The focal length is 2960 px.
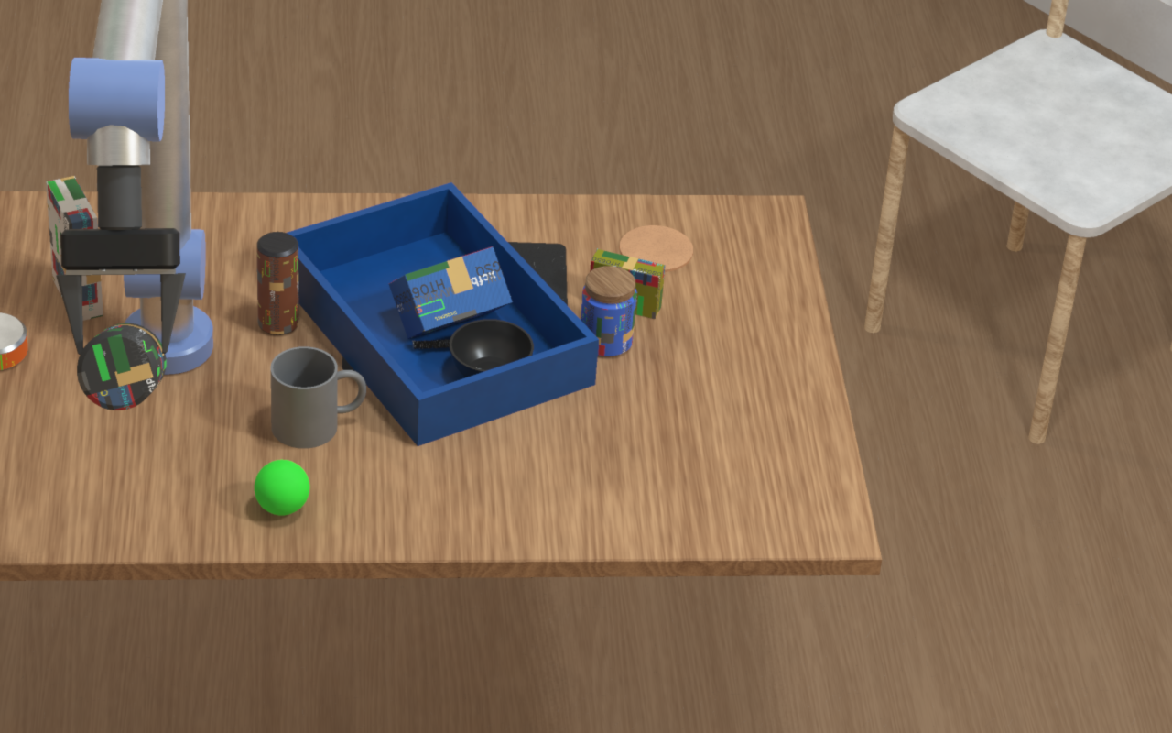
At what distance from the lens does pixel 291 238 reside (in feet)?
12.398

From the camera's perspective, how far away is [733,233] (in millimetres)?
4068

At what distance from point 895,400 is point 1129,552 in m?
0.501

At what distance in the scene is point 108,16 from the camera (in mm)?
3235

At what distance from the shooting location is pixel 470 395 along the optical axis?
3.682 meters

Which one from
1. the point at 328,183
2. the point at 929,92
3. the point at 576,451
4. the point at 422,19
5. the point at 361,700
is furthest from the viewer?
the point at 422,19

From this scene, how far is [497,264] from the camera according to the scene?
12.612 ft

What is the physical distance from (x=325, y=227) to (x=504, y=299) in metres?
0.263

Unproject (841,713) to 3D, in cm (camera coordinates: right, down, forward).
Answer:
(38.5, 52.1, 445.5)

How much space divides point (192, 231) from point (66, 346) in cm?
24.2

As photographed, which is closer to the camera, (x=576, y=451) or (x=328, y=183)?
(x=576, y=451)

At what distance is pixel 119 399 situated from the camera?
316.1cm

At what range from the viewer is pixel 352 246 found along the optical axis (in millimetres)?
3950

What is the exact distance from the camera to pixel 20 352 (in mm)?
3752

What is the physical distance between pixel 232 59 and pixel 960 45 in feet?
4.740

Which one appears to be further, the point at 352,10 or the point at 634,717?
the point at 352,10

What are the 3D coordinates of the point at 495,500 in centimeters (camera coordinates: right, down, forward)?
(-11.0, 16.4, 361.5)
